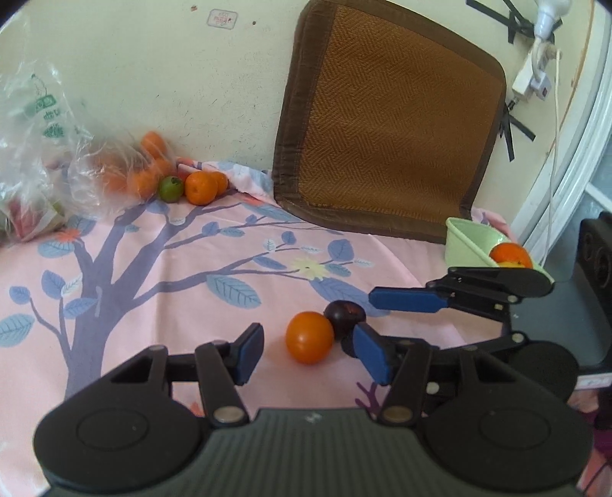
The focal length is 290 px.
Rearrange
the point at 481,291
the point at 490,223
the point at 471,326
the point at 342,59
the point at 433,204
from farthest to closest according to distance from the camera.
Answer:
1. the point at 490,223
2. the point at 433,204
3. the point at 342,59
4. the point at 471,326
5. the point at 481,291

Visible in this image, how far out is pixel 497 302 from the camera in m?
0.160

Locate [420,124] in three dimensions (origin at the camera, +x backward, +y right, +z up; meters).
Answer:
(-0.366, 0.161, 0.206)

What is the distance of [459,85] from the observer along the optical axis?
0.331 m

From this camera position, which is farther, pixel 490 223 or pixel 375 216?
pixel 490 223

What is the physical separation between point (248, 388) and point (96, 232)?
18.9 cm

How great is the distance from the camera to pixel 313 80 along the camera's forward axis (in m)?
0.301

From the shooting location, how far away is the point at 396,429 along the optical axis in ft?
0.172

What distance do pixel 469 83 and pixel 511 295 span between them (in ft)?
1.199

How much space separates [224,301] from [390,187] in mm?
331

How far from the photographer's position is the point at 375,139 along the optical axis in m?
0.367

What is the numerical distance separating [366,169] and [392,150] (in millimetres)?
49

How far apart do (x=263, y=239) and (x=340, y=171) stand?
0.186 m

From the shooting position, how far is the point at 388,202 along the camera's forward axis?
42.6cm

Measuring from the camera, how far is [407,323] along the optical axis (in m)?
0.230

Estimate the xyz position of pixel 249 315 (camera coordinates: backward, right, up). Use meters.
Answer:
(-0.187, -0.042, -0.035)

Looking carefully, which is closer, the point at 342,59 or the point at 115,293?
the point at 115,293

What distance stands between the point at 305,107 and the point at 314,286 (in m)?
0.233

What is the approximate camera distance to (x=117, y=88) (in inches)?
9.29

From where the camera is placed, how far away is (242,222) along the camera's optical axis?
11.28 inches

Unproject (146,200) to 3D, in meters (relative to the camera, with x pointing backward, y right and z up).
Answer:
(-0.257, -0.174, 0.065)

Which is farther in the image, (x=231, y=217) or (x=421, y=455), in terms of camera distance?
(x=231, y=217)

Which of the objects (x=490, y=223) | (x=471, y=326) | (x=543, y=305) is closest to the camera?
(x=543, y=305)
